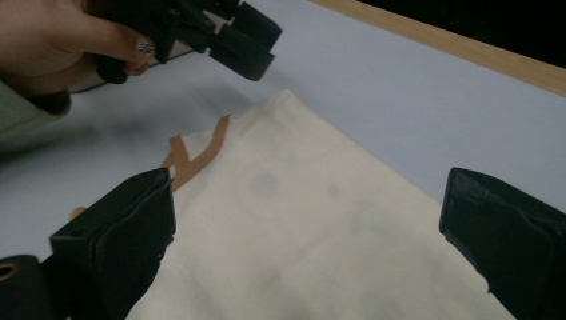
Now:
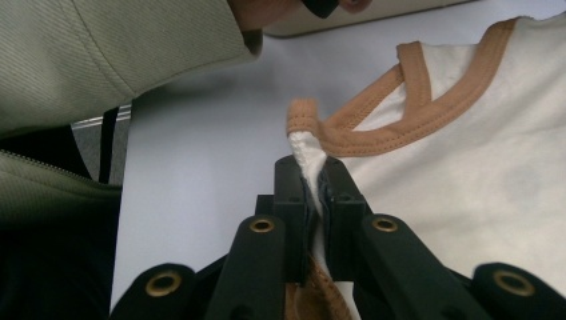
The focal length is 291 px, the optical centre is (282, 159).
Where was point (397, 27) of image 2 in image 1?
[169, 66]
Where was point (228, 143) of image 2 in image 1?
[26, 176]
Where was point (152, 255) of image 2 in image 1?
out of view
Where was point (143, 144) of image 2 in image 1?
out of view
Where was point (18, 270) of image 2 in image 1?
out of view
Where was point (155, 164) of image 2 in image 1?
out of view
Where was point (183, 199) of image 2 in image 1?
out of view
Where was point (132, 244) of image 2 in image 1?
out of view
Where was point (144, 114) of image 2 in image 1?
out of view
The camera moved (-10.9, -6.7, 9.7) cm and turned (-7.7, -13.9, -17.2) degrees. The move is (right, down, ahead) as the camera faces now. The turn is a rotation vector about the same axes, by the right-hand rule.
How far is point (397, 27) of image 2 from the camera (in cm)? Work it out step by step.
Match in image 1: (169, 66)
Lens distortion: small
Without the rotation = (169, 66) rotated by (7.7, 13.9, 17.2) degrees = (277, 7)
Parallax in x = 277 - 397 = -120 px
Pixels from centre = 277 - 282 = -5 px
Depth = (focal length · move right - pixels from centre · move ahead) / parallax = (291 · (-10.9) - (-5) · 9.7) / (-120) = (-3171.9 - (-48.5)) / (-120) = -3123.4 / (-120) = 26.0 cm
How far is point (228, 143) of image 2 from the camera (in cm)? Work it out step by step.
Match in image 1: (26, 176)
Lens distortion: small
Without the rotation = (26, 176) rotated by (7.7, 13.9, 17.2) degrees = (138, 81)
Parallax in x = 138 - 228 = -90 px
Pixels from centre = 138 - 282 = -144 px
Depth = (focal length · move right - pixels from centre · move ahead) / parallax = (291 · (-10.9) - (-144) · 9.7) / (-90) = (-3171.9 - (-1396.8)) / (-90) = -1775.1 / (-90) = 19.7 cm
